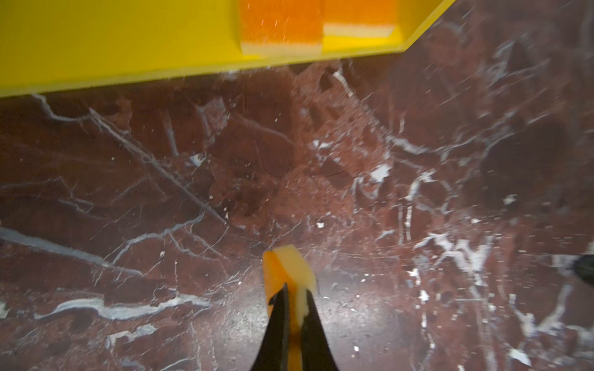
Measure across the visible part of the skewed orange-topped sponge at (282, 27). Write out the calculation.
Physical span ≈ 6.7 cm
Endpoints: (240, 27), (322, 27)
Span in pixels = 322 - 240 = 82 px
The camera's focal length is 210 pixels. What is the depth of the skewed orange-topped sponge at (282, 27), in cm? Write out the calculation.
Distance from the camera = focal length · physical span / span in pixels = 210 · 6.7 / 82 = 17.2 cm
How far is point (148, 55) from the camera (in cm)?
17.0
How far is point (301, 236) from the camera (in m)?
0.193
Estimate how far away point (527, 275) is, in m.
0.230
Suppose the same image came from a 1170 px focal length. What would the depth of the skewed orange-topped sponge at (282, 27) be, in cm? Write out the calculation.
Distance from the camera = focal length · physical span / span in pixels = 1170 · 6.7 / 82 = 95.6 cm
